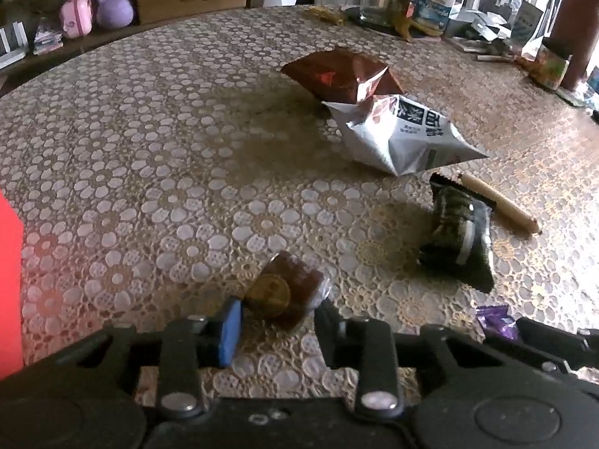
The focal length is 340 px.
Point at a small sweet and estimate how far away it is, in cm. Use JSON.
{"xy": [288, 289], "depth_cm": 14.4}
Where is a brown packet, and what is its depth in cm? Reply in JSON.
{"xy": [339, 75], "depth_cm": 25.9}
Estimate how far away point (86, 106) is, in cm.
29.0
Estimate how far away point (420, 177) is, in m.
0.250
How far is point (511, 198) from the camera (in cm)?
24.6
